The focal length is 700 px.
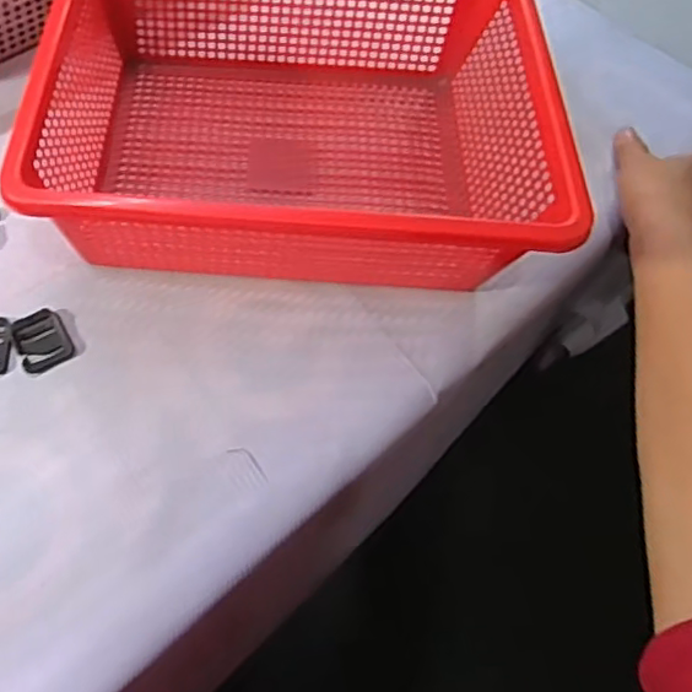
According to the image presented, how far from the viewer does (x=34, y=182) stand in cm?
33.8

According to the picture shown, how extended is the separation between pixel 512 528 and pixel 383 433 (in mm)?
623

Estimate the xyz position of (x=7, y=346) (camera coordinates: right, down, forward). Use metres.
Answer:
(-0.197, 0.001, 0.386)

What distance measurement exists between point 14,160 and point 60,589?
21.5 cm

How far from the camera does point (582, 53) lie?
1.849ft

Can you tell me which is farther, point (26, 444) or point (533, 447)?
point (533, 447)

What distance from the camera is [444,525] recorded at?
101.4 cm

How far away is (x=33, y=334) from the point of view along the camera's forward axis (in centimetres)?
39.1

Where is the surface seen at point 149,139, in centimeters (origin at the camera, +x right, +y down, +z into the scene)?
(-14.0, -14.8, 46.8)

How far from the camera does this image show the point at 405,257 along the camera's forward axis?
40.4 cm

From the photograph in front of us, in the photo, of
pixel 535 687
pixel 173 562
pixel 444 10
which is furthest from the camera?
pixel 535 687

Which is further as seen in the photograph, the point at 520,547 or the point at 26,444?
the point at 520,547

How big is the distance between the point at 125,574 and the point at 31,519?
5.6 cm

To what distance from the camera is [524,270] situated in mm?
460

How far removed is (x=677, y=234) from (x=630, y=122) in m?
0.14

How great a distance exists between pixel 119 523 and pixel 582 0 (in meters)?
0.55

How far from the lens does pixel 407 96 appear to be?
1.715 feet

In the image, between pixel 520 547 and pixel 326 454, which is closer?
pixel 326 454

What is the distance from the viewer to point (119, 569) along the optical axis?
357 mm

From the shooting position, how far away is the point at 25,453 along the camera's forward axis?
36.6 cm

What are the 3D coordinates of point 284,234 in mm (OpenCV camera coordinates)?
(-34, -61, 375)

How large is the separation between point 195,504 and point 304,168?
23.4 cm

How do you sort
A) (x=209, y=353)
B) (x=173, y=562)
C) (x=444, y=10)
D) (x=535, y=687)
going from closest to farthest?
(x=173, y=562), (x=209, y=353), (x=444, y=10), (x=535, y=687)
